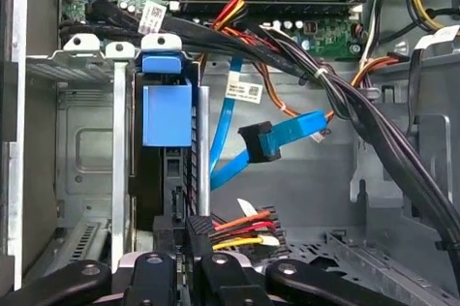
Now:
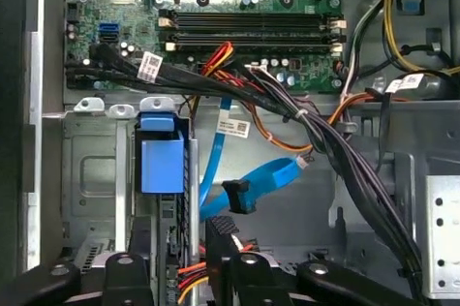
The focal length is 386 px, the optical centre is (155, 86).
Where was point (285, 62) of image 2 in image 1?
[299, 24]
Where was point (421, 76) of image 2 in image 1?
[457, 28]
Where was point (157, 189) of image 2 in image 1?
[161, 142]
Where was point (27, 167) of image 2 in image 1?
[8, 112]
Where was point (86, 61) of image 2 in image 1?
[82, 22]
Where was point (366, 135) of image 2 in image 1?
[388, 102]
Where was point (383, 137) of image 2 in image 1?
[414, 97]
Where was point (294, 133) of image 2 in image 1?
[310, 103]
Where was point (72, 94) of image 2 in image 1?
hidden
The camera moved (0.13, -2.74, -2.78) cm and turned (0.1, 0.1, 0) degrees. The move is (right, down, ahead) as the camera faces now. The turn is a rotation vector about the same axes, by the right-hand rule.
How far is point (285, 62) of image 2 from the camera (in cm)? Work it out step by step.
Same point in image 1: (299, 24)
Lens distortion: small
Corrected for the turn = (299, 24) rotated by (-0.1, -0.1, 0) degrees = (298, 25)
Shift in y = 25 - 62 = -37 px
Pixels from centre = 25 - 86 = -61 px
Depth = (focal length · move down - pixels from centre · move ahead) / shift = (386 · (-2.74) - (-61) · (-2.78)) / (-37) = (-1057.64 - 169.58) / (-37) = -1227.22 / (-37) = 33.2 cm
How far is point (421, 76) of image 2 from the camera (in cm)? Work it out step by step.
Same point in image 1: (457, 28)
Lens distortion: too large to triangulate
Depth by eye ≈ 25.3 cm
